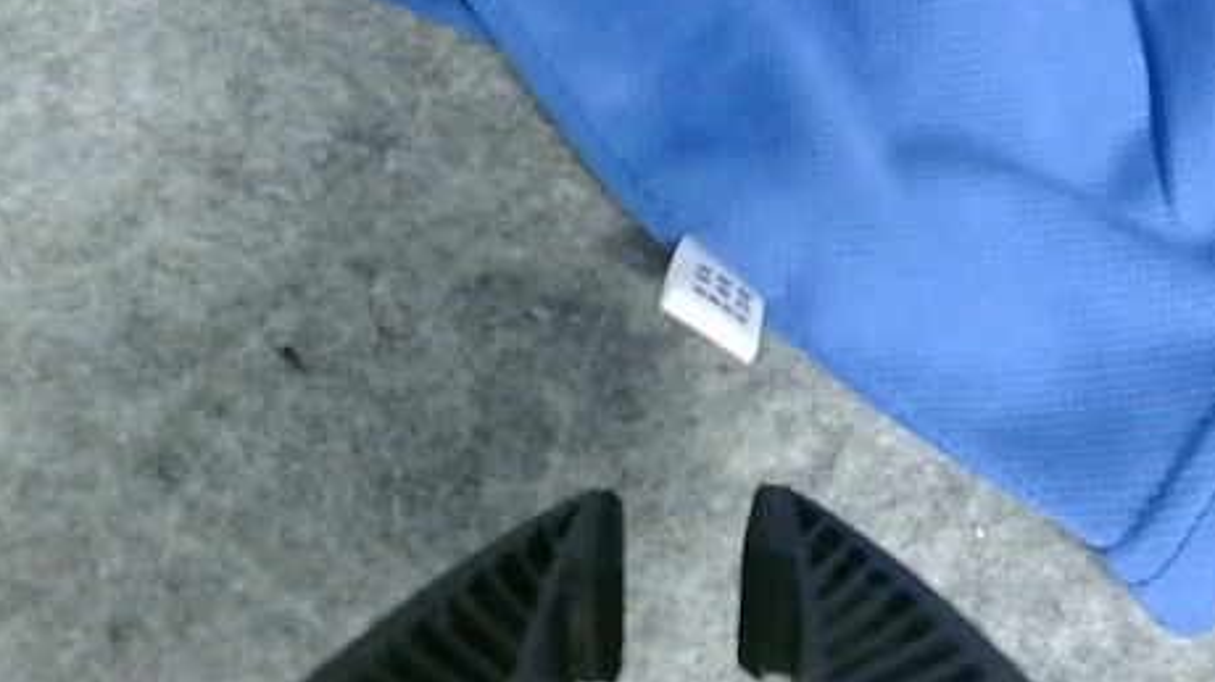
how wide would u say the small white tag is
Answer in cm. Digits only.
1.0
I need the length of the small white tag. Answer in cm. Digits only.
1.6
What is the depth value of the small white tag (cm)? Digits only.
16.8
